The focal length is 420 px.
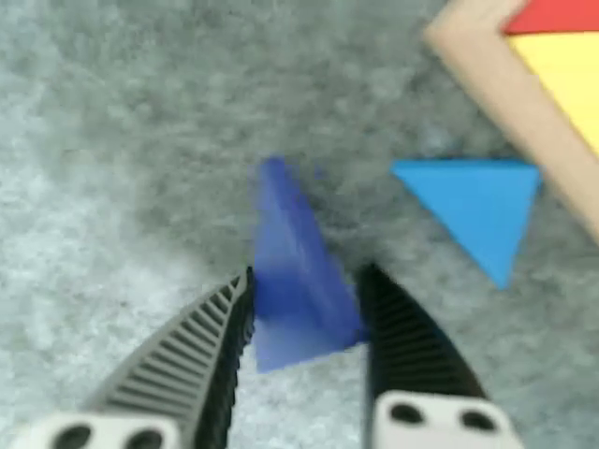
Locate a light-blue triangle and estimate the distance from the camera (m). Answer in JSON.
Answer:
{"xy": [473, 210], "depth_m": 0.098}

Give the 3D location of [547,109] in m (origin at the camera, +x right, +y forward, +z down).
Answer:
(0.052, 0.087, -0.022)

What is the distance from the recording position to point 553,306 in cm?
11.9

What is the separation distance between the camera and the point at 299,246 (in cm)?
9.2

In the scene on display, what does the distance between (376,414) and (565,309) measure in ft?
0.264

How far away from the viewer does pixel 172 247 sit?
10.6cm

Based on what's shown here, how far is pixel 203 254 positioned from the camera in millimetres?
107

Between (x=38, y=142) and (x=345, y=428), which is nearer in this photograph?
(x=38, y=142)

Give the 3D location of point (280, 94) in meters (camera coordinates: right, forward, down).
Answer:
(-0.002, 0.092, -0.027)

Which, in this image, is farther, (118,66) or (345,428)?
(345,428)

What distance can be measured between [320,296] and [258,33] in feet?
0.184

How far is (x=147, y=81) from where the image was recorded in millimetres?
91

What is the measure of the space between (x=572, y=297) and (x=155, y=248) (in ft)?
0.372

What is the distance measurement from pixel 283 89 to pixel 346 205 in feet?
0.103

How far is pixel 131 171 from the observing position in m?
0.099

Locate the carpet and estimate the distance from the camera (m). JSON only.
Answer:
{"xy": [113, 140], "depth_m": 0.096}

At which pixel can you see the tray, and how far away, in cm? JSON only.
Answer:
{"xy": [487, 84], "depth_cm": 8.6}

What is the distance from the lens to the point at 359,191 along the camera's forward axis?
0.335 feet

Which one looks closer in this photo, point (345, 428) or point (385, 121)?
point (385, 121)

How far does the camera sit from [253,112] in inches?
3.68
